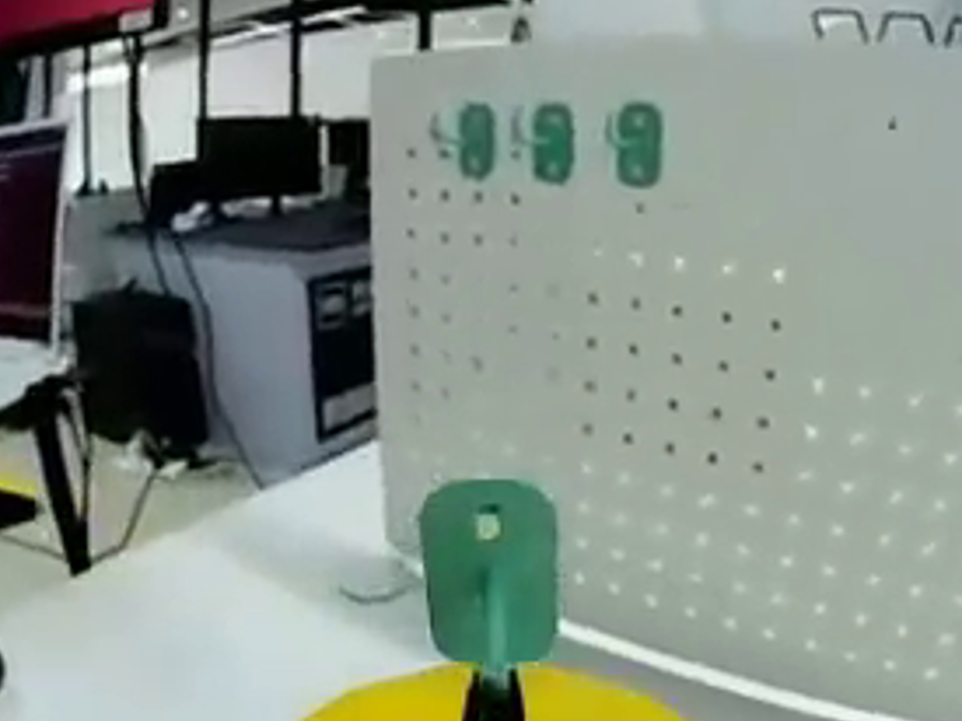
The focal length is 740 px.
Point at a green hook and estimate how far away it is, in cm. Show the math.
Pixel: (487, 572)
Opposite edges: (425, 584), (557, 584)
Size in the image = 557 − 425 = 132 px
True size ≈ 2.5 cm
Distance from the camera = focal length × true size / size in the image = 740 × 2.5 / 132 = 14.0 cm
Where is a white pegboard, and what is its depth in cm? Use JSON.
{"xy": [956, 421], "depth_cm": 30.5}
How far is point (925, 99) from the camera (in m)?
0.285
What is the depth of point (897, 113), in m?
0.294
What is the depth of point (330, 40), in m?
4.301
